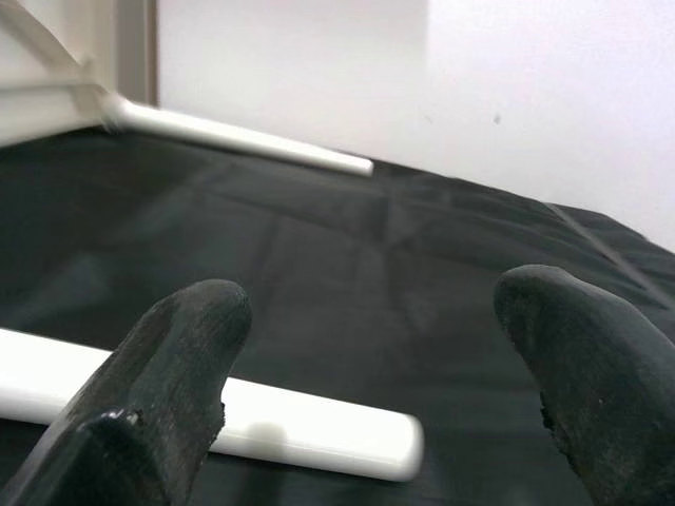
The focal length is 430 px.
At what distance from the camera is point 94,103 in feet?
1.748

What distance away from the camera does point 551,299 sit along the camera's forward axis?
0.081 m

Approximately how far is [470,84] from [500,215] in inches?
8.65

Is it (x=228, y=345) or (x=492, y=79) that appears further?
(x=492, y=79)

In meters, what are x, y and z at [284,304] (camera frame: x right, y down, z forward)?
(-0.029, 0.034, 0.248)

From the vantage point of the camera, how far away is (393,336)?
0.780ft

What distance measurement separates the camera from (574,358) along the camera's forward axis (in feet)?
0.239

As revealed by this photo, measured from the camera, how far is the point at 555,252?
444mm

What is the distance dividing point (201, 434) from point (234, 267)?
0.206 meters

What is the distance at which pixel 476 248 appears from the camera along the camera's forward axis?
1.327 feet

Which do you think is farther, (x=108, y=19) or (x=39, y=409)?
(x=108, y=19)

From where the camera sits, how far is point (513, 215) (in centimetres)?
54.9

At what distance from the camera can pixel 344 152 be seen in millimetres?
677

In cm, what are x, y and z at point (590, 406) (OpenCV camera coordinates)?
(4.2, 2.6, 6.9)

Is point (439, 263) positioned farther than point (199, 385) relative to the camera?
Yes

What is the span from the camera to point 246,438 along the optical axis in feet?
0.486

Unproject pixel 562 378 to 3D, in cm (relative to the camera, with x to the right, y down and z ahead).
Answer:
(4.1, 2.4, 7.6)

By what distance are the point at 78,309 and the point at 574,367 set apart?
21.1cm

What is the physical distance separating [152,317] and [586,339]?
7.5 centimetres

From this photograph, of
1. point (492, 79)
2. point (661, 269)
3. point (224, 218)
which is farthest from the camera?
point (492, 79)

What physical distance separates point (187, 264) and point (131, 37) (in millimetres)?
476

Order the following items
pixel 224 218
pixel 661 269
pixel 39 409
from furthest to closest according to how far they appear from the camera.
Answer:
1. pixel 661 269
2. pixel 224 218
3. pixel 39 409

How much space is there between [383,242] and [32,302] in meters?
0.255
